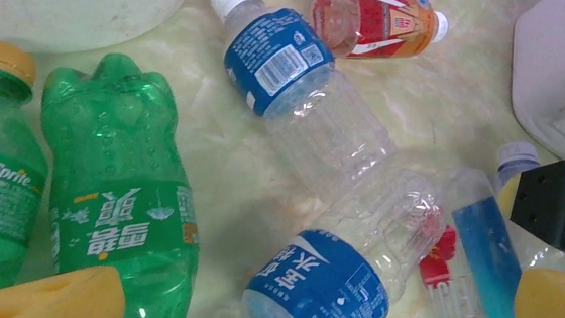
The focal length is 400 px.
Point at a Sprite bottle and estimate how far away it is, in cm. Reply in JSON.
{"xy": [11, 191], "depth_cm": 15.3}
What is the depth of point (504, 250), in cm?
26.9
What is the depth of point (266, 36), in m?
0.240
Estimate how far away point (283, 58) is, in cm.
23.8
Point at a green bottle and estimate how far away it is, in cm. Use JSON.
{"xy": [117, 201], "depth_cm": 16.1}
